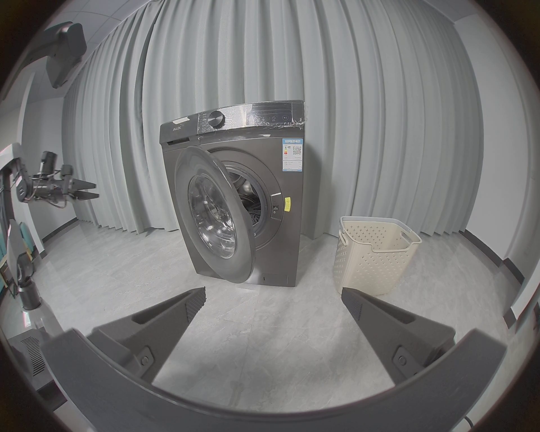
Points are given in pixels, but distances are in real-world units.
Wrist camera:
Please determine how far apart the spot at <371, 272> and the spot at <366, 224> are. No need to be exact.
28 centimetres
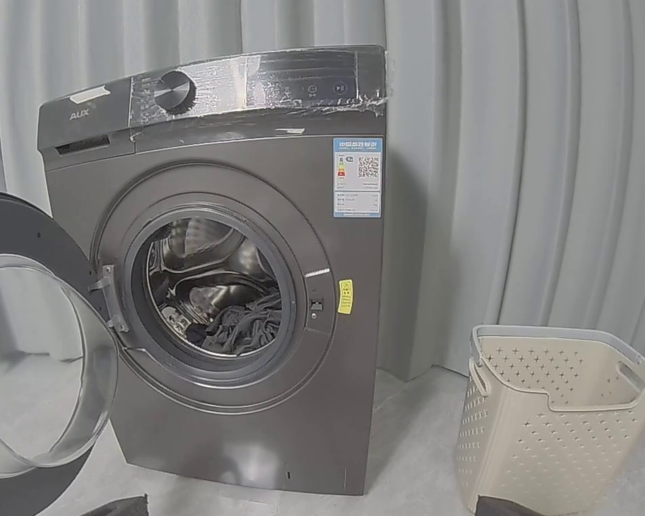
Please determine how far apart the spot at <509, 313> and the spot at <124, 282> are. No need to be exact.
111 centimetres
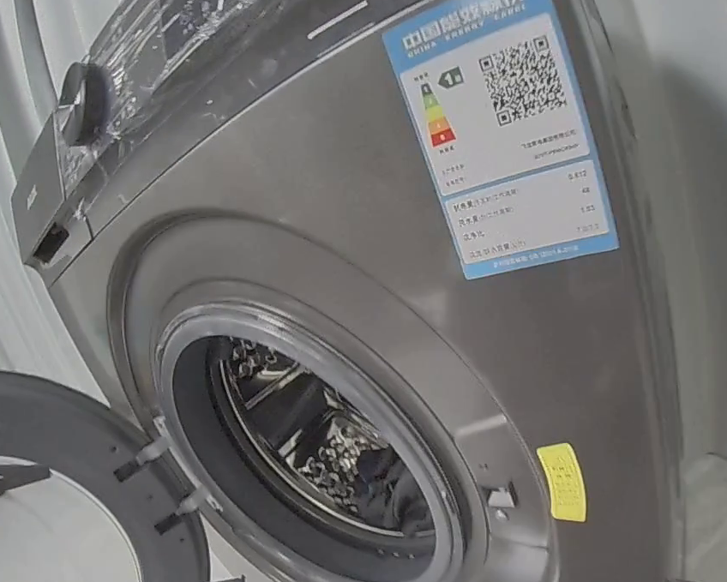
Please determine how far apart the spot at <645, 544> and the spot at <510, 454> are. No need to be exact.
10 centimetres
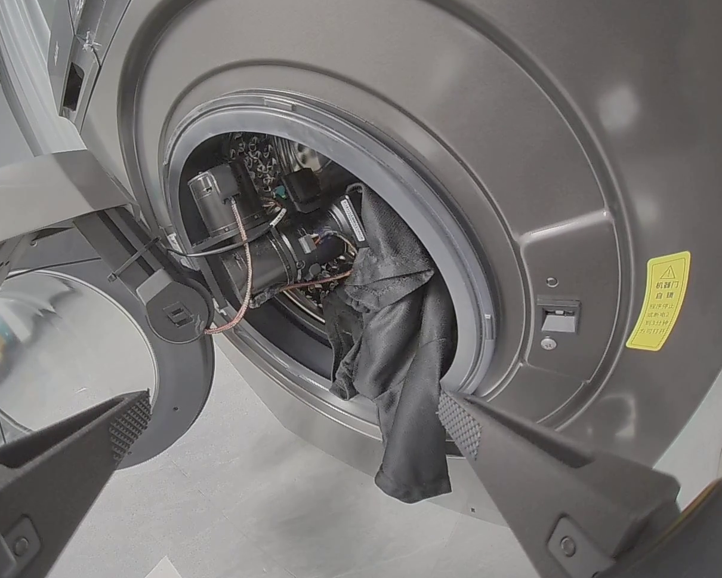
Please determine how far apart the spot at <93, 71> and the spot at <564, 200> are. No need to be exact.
37 centimetres
